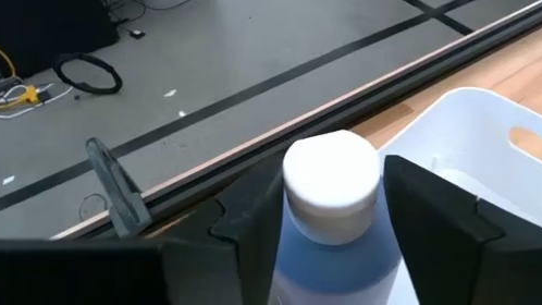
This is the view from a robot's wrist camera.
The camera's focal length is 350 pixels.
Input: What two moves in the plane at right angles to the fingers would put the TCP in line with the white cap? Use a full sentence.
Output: Move 0.1 inches left and 0.4 inches up to align with the white cap.
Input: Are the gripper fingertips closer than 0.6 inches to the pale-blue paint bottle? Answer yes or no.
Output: No.
